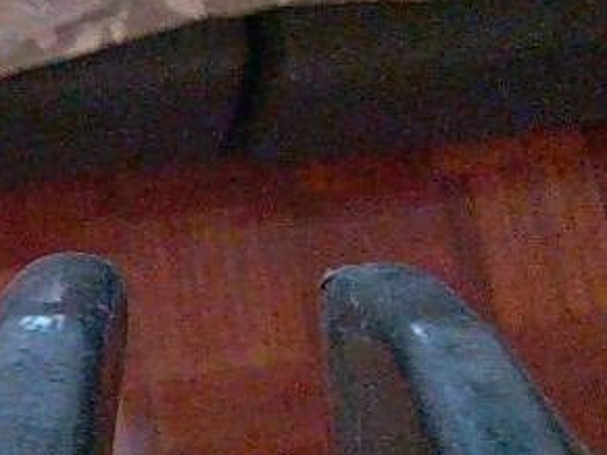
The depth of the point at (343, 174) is 0.74 m.
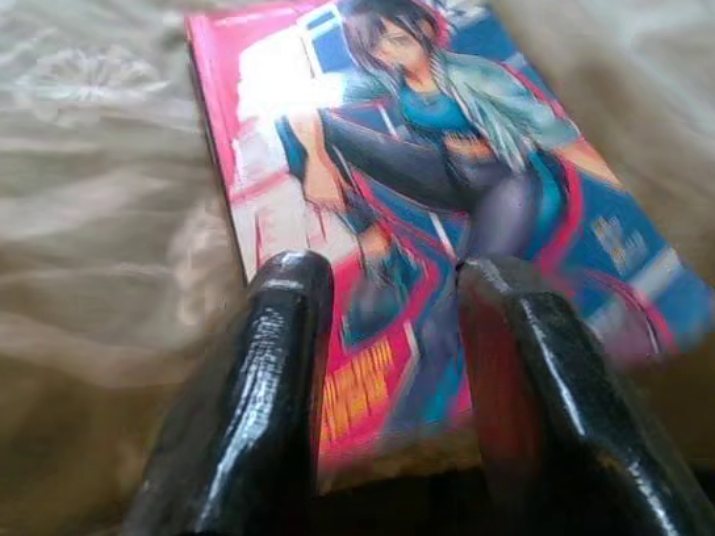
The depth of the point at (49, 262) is 0.19 m.
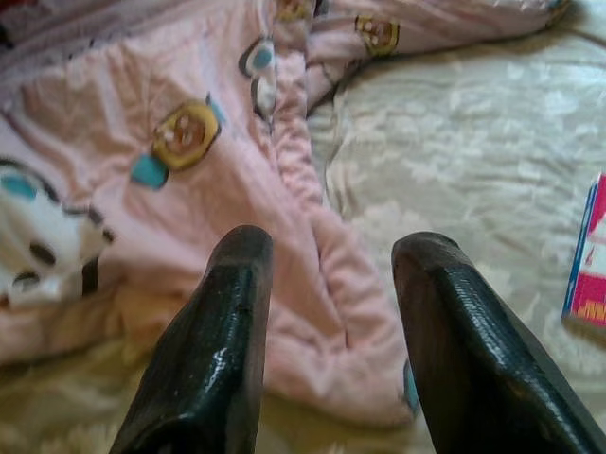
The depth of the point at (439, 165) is 0.44 m.
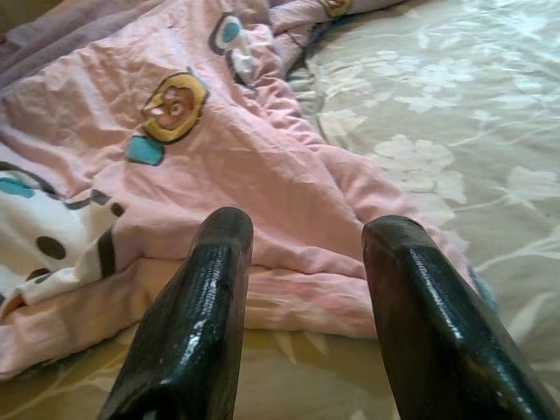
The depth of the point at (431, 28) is 0.49 m.
